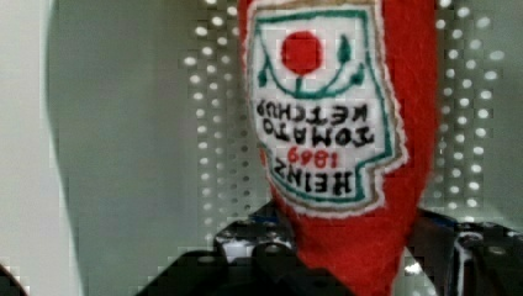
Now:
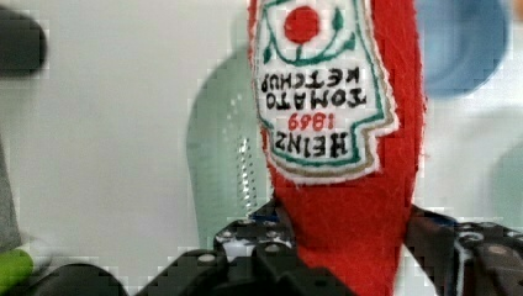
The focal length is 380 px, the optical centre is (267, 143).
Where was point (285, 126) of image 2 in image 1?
moved
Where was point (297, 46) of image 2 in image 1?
moved
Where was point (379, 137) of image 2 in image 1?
moved
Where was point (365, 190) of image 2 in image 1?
moved
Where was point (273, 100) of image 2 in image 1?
moved
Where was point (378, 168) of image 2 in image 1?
moved
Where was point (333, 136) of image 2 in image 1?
moved
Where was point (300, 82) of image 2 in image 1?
moved
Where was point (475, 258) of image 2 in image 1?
on the gripper
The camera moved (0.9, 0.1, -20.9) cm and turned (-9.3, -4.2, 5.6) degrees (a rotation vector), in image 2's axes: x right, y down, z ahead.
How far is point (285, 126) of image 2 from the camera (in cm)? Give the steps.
Same point in image 1: it moved, so can't triangulate
Estimated depth ≈ 13.3 cm
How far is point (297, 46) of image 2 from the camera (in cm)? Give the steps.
Same point in image 1: it moved, so can't triangulate
Estimated depth ≈ 12.3 cm
